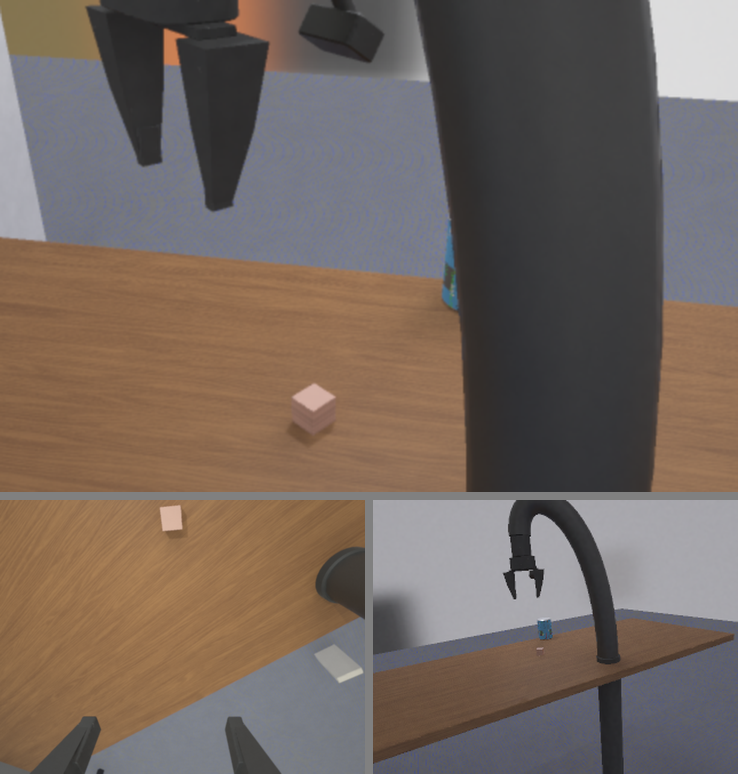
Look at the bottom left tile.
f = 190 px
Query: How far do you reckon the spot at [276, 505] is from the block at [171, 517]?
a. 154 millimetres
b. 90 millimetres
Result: a.
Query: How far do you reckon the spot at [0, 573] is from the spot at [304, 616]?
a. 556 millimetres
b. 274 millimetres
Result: a.
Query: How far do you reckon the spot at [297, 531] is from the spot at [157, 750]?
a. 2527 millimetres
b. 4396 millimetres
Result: a.
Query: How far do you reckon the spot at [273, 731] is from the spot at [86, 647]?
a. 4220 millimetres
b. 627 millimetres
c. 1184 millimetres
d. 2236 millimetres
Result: d.
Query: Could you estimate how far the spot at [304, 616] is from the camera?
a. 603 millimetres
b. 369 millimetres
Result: b.
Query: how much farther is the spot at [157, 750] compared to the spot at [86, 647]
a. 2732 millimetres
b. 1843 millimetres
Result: b.
